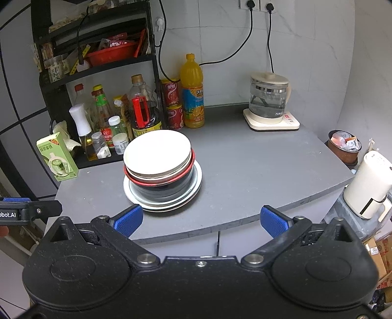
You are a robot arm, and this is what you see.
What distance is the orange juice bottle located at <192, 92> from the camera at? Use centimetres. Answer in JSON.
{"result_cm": 62.1}
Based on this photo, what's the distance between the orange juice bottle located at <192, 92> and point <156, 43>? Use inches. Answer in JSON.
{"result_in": 9.2}
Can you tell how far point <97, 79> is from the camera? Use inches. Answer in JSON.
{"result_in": 22.5}
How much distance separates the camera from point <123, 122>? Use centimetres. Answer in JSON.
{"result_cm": 55.6}
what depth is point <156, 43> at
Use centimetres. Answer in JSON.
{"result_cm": 53.9}
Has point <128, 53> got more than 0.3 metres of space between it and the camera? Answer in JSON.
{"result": true}
